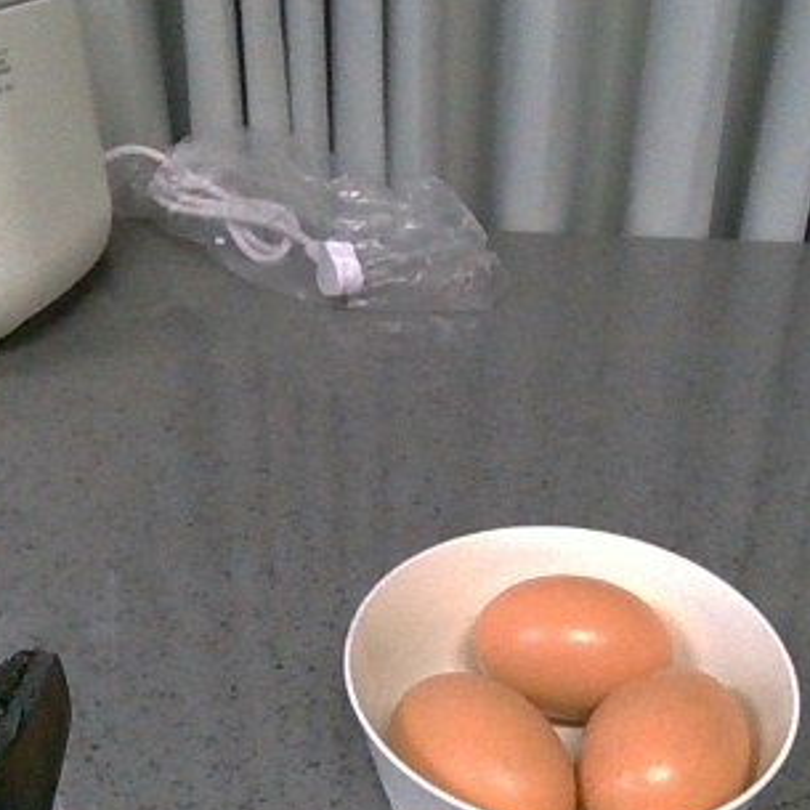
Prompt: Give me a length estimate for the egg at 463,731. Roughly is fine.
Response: 5 centimeters

